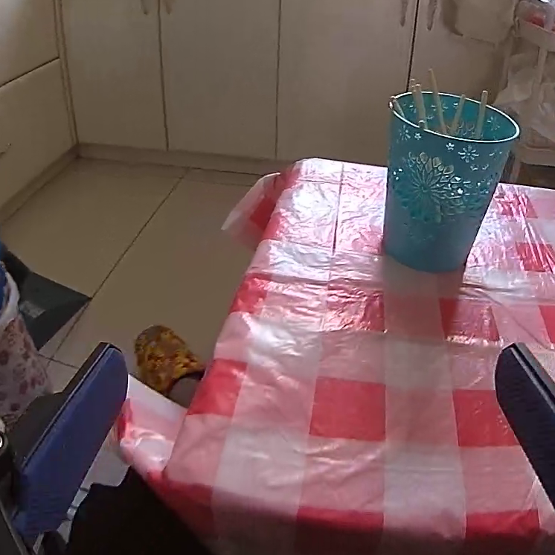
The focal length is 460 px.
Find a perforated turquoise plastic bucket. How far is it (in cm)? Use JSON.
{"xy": [442, 190], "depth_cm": 41.1}
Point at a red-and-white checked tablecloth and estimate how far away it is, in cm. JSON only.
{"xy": [386, 405], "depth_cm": 32.9}
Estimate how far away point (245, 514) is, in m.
0.250
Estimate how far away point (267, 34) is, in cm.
122.2
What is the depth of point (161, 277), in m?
1.078
